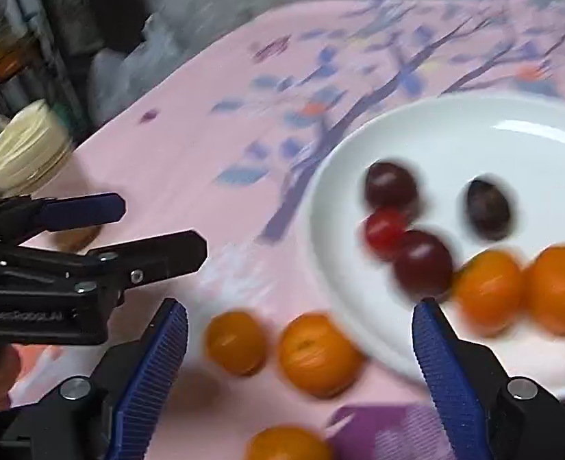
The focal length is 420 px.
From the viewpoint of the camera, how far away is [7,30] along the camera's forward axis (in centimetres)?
191.0

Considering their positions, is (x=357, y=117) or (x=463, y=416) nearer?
(x=463, y=416)

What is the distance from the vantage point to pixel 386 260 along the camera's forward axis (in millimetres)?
240

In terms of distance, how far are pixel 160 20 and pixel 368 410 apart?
52.71 inches

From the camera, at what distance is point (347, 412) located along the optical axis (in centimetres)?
19.9

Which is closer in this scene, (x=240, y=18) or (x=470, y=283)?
(x=470, y=283)

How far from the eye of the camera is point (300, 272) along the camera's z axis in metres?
0.272

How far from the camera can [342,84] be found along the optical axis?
0.434 meters

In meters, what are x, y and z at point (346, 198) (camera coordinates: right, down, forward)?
(0.044, -0.021, 0.287)

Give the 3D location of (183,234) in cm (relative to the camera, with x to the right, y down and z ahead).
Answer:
(-4.3, 0.2, 18.0)

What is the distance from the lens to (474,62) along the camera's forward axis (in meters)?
0.396

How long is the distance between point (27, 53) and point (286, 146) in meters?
2.305

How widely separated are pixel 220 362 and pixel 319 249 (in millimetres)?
86

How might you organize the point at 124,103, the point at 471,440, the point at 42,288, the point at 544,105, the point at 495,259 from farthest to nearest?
the point at 124,103, the point at 544,105, the point at 495,259, the point at 42,288, the point at 471,440

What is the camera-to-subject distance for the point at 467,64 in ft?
1.301

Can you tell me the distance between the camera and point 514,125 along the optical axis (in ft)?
0.961

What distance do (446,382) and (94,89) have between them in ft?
4.367

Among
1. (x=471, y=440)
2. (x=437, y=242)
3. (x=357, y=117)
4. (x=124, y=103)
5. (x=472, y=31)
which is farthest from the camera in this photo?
(x=124, y=103)

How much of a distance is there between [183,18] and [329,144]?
1063 millimetres

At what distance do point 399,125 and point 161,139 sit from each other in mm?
269

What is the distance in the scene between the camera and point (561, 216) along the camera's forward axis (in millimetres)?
237

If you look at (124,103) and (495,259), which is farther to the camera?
(124,103)

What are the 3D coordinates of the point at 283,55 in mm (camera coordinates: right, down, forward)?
(0, -233, 531)
